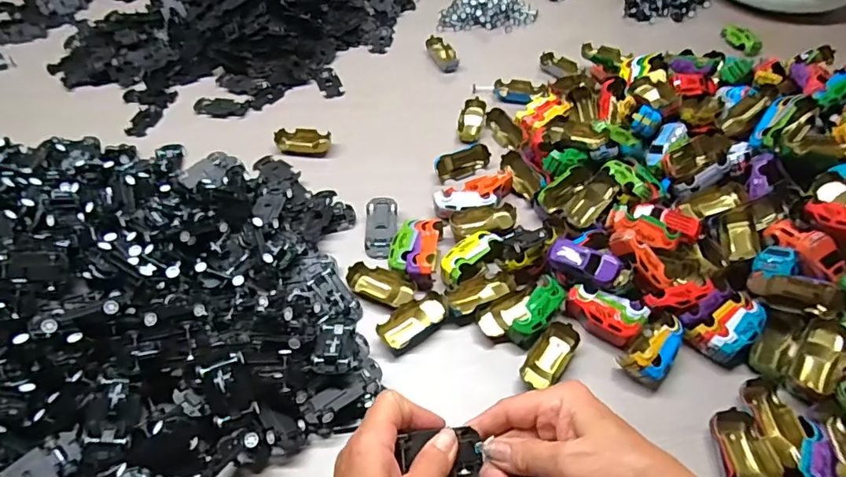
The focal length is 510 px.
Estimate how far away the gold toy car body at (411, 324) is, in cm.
44.2
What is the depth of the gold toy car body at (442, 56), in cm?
70.0
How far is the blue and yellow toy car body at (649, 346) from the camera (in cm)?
41.4
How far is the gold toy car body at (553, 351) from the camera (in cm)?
41.7
